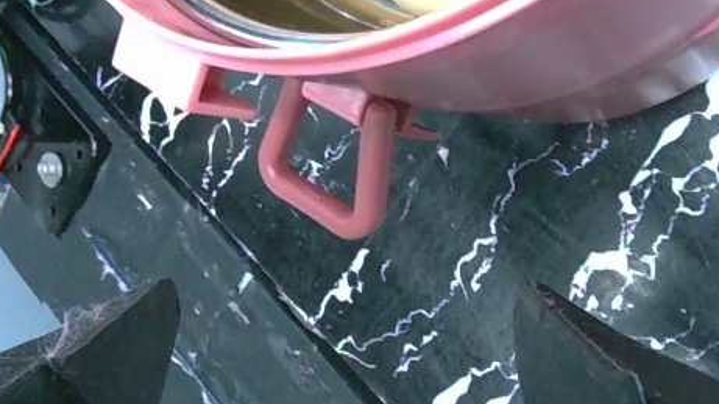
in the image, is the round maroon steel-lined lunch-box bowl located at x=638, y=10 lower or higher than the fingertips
higher
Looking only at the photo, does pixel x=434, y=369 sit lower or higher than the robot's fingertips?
lower
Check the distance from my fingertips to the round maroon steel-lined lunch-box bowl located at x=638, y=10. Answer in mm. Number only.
84
